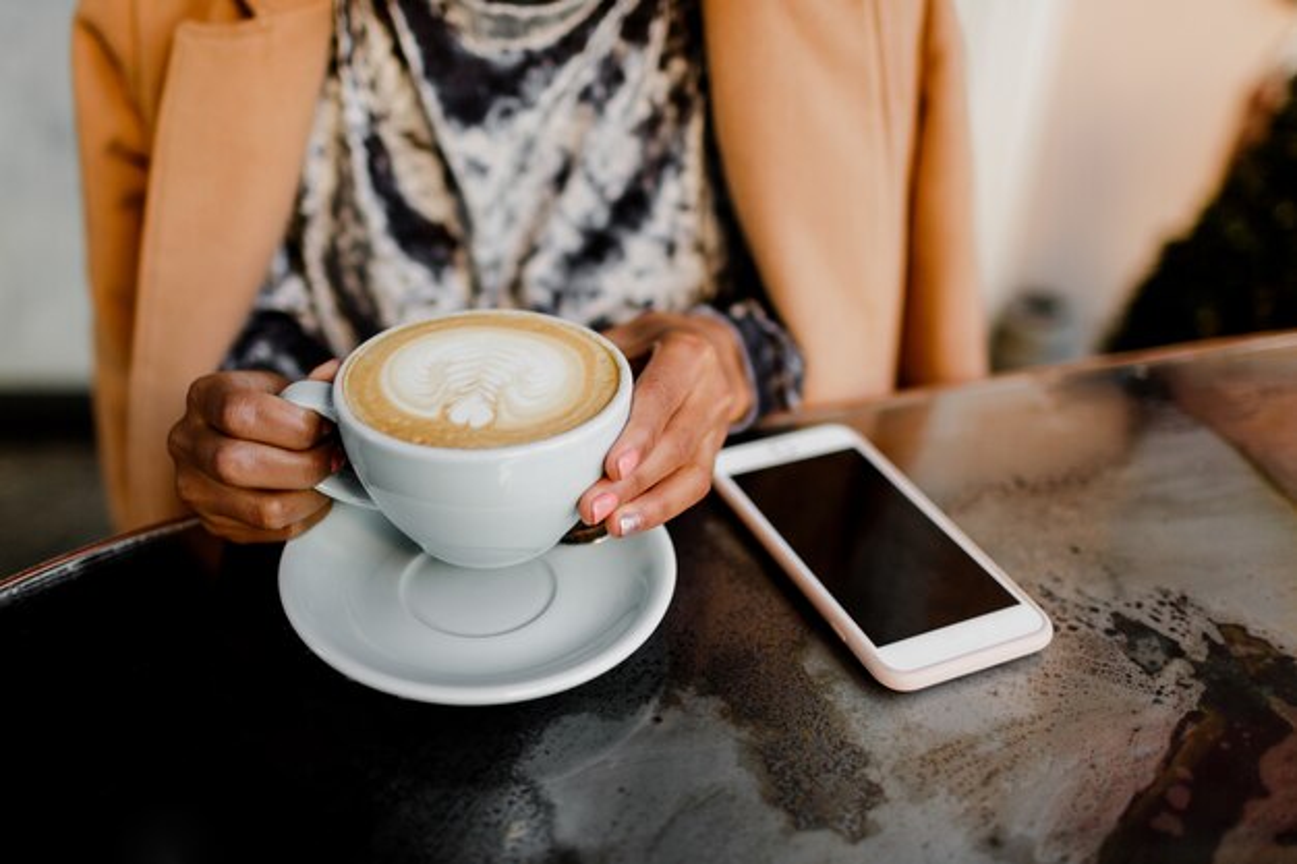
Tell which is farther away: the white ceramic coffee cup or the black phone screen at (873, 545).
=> black phone screen
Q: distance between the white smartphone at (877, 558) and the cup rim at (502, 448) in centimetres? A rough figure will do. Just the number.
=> 18
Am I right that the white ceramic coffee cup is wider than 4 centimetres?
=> Yep.
